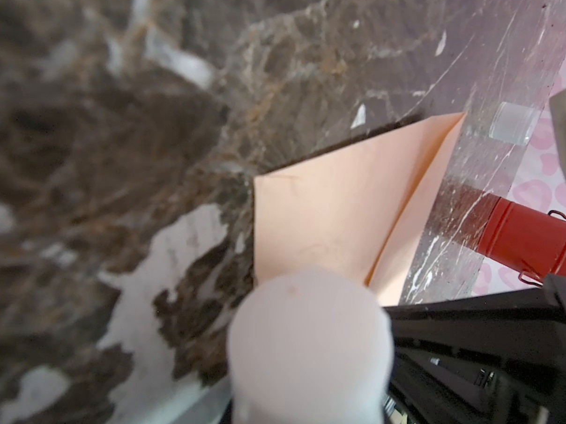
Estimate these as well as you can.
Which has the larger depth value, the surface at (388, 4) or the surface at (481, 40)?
the surface at (481, 40)
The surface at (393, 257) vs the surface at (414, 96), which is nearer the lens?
the surface at (414, 96)
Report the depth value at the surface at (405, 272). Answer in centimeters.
17.8 cm
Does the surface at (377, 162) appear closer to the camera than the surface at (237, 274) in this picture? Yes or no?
no
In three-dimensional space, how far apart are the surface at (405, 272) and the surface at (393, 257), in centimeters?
3.6 cm
